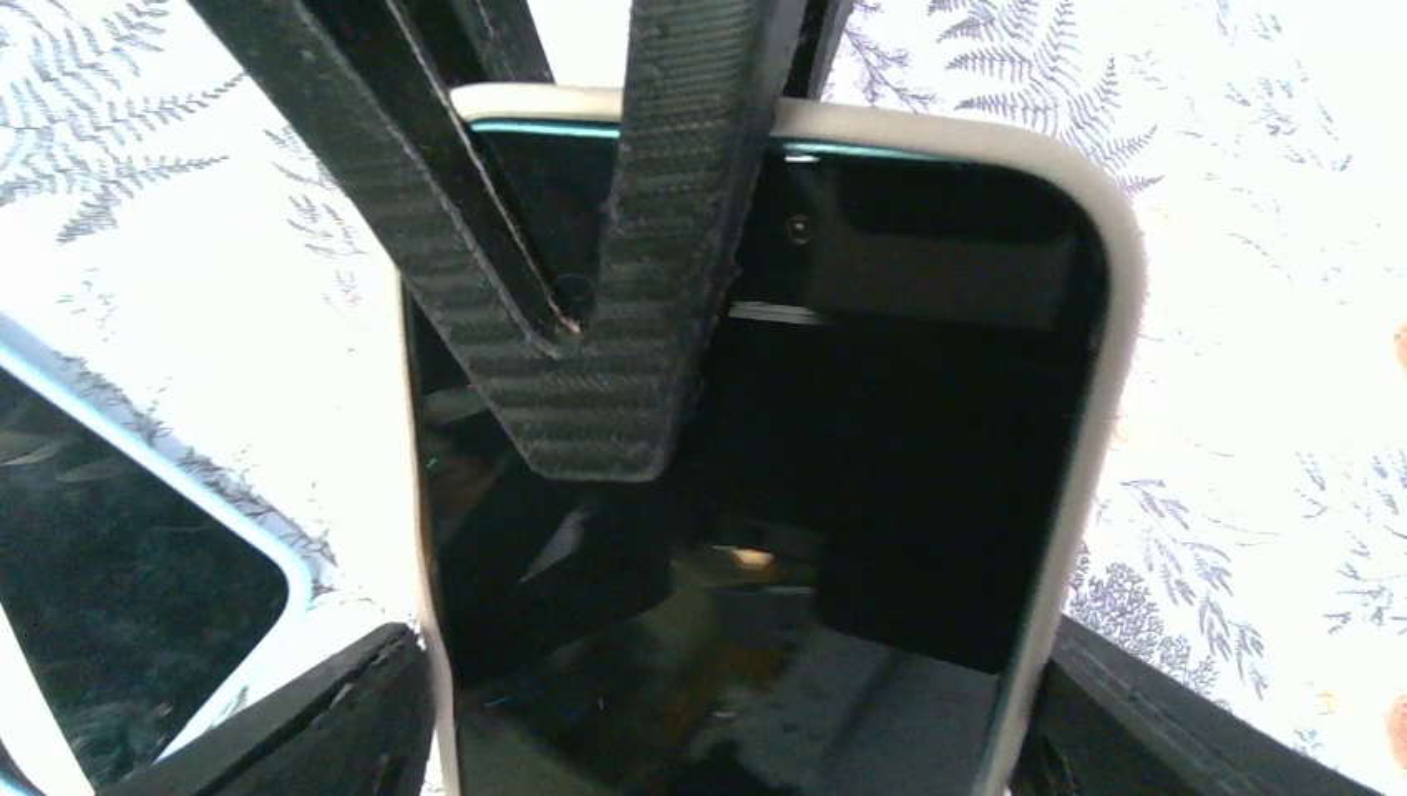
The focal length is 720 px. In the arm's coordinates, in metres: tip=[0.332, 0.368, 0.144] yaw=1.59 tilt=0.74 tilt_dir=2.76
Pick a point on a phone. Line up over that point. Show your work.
Phone: pixel (896, 431)
Where the gripper would land: (720, 657)
Gap right in the picture ≈ 0.008 m
Gap up in the picture ≈ 0.025 m
Picture right, in the arm's axes = (cos(yaw), sin(yaw)) = (cos(1.59), sin(1.59)) = (-0.019, 1.000)
Picture up, in the arm's axes = (-sin(yaw), cos(yaw)) = (-1.000, -0.019)
Move = gap right × picture right + gap up × picture up = 0.008 × (-0.019, 1.000) + 0.025 × (-1.000, -0.019) = (-0.025, 0.008) m
New position = tip + move = (0.332, 0.368) + (-0.025, 0.008) = (0.307, 0.376) m
Length of the move = √((-0.025)² + 0.008²) = 0.026 m
Lined up before moving (within 0.02 m)? 0.026 ≥ 0.02, so no
